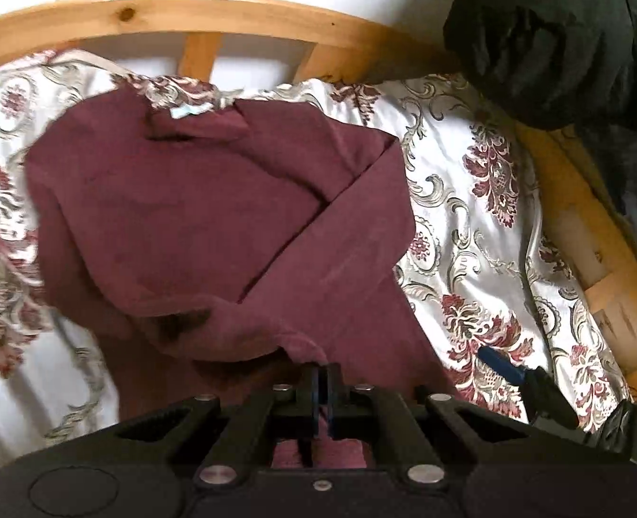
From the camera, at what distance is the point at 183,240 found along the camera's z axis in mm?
336

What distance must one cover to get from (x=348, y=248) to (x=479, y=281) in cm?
20.4

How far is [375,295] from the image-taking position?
40.3 centimetres

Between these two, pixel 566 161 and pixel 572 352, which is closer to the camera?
pixel 572 352

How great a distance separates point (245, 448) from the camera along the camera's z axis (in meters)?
0.067

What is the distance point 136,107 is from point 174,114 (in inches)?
2.35

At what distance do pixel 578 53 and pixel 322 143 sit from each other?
33.5 centimetres

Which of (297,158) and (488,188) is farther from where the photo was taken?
(488,188)

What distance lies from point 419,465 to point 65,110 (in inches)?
17.05

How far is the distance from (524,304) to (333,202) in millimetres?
323

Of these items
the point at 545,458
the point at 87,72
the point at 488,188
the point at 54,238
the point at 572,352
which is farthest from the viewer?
the point at 488,188

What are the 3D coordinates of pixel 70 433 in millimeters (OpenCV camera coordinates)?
(-212, 142, 219)

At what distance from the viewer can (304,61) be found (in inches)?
19.07

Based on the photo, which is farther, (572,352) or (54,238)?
(572,352)

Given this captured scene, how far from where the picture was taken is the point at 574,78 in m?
0.295

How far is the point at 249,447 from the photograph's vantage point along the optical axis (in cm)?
6.8

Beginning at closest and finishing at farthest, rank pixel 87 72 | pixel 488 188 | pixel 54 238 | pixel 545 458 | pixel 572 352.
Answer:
pixel 545 458 → pixel 54 238 → pixel 87 72 → pixel 572 352 → pixel 488 188

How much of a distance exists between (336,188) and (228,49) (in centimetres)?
26.4

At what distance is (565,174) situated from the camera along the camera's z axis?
1.668 ft

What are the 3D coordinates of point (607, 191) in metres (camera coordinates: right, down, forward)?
(0.458, -0.119, 0.421)

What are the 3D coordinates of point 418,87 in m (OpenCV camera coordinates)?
(0.157, -0.274, 0.503)

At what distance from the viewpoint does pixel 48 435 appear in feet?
0.669

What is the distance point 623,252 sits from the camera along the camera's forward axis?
0.437 meters
